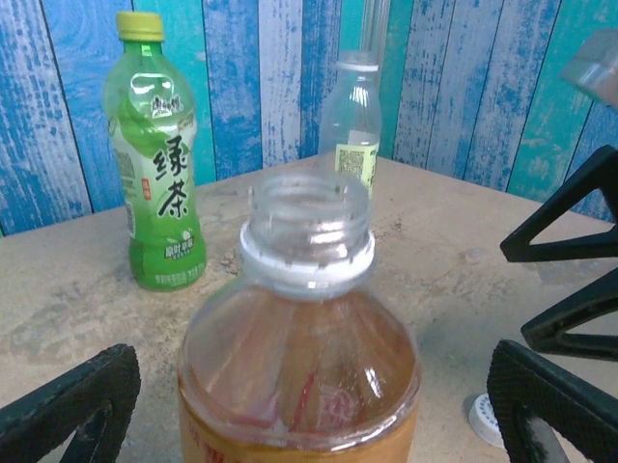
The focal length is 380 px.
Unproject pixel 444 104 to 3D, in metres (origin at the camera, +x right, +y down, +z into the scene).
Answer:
(0.251, -0.239, 0.702)

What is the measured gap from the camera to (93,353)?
27.0 cm

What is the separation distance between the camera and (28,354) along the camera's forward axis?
26.6 centimetres

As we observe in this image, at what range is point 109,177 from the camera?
19.22 inches

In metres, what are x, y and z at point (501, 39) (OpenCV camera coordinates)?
(0.309, -0.312, 0.603)

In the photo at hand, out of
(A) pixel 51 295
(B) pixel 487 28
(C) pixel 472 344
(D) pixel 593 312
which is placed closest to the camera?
(D) pixel 593 312

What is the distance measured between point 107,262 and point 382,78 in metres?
0.638

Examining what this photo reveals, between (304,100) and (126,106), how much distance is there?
47.5 cm

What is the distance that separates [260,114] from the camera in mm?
632

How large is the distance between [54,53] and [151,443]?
0.413 meters

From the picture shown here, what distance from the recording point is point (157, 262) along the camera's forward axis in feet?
1.054

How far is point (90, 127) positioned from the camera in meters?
0.453

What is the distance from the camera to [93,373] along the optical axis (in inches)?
2.98

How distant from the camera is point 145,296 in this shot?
331 millimetres

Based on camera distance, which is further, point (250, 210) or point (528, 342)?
point (250, 210)

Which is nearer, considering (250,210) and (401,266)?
(401,266)

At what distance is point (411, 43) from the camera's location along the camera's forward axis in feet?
2.335

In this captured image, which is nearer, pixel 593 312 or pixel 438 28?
pixel 593 312

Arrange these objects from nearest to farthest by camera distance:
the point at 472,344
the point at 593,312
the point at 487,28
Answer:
the point at 593,312, the point at 472,344, the point at 487,28

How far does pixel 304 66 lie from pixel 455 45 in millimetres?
268

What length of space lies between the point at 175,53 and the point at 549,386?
1.814ft

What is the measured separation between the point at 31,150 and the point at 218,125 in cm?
24.8

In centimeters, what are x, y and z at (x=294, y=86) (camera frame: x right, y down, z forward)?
(-2.8, -25.8, 66.7)
